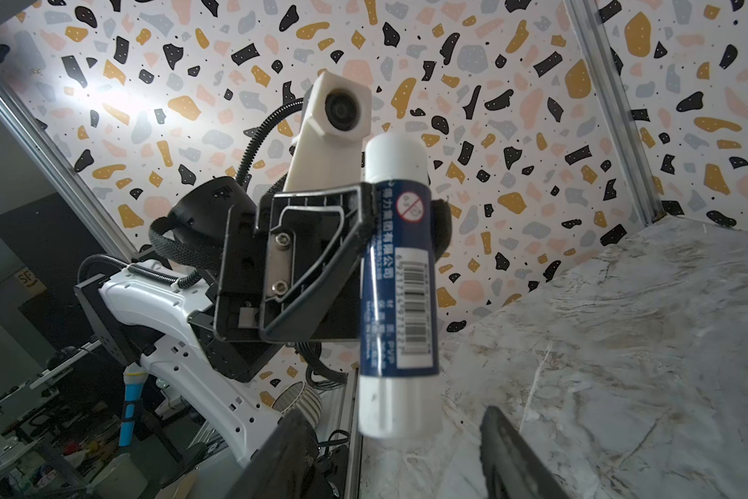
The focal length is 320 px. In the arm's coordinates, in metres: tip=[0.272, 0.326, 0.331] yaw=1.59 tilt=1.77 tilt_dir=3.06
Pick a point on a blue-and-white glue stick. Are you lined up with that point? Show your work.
Blue-and-white glue stick: pixel (398, 397)
Where the gripper would land if it went straight down: (389, 424)
Offset right in the image ≈ 0.008 m
Offset up in the image ≈ -0.004 m
Image right, in the arm's axes = (cos(yaw), sin(yaw)) = (cos(1.59), sin(1.59)) = (-0.019, 1.000)
Image up, in the arm's axes = (-sin(yaw), cos(yaw)) = (-1.000, -0.019)
Move = offset right · image right + offset up · image up = 0.008 · (-0.019, 1.000) + (-0.004) · (-1.000, -0.019) = (0.004, 0.008) m
New position = tip + move = (0.272, 0.326) + (0.004, 0.008) = (0.276, 0.334) m
Length of the move = √(0.004² + 0.008²) = 0.009 m
Lined up (within 0.02 m)? 0.009 < 0.02, so yes
